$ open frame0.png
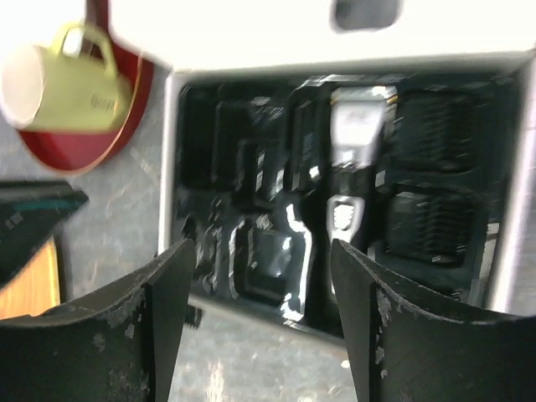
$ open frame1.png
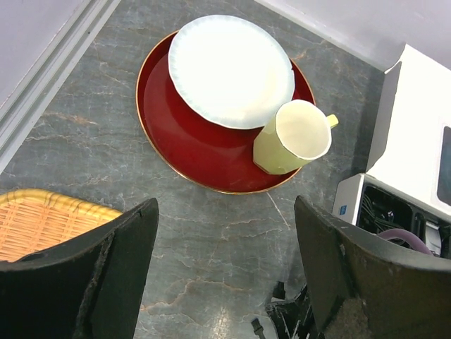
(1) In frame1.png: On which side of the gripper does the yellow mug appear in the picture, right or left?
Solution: Right
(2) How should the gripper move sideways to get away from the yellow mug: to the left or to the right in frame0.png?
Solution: Right
